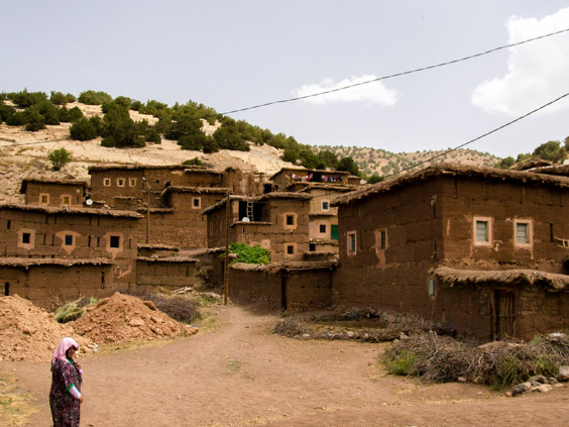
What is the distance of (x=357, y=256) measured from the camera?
23.7 metres

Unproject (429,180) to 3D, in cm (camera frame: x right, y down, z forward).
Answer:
(484, -111, 1855)

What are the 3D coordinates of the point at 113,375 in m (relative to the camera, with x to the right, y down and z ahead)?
(-4.17, 3.98, 14.29)

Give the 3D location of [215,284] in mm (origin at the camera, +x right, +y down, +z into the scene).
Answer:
(-4281, 4452, 35999)

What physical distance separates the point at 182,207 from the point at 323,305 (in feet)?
65.8

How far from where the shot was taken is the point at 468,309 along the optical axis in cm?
1588

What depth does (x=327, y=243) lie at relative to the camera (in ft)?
128

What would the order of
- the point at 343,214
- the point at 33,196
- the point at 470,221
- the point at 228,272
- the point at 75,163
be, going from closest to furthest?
the point at 470,221 → the point at 343,214 → the point at 228,272 → the point at 33,196 → the point at 75,163

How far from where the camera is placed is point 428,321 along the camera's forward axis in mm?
17934

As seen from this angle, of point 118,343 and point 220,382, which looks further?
point 118,343

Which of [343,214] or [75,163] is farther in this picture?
[75,163]

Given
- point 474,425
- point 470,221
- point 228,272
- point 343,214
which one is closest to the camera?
point 474,425

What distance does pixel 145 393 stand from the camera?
12.2m

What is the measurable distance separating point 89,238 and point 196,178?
19521mm

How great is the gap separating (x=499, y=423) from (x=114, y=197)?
1695 inches

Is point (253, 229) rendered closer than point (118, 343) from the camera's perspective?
No

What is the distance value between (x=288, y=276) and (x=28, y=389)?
47.0 ft

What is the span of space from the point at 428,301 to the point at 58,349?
1275 cm

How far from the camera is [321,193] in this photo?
44.5m

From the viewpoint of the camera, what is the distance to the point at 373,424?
866 centimetres

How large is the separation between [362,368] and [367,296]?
862cm

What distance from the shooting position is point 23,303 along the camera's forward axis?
18.8m

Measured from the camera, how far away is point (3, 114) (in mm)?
78805
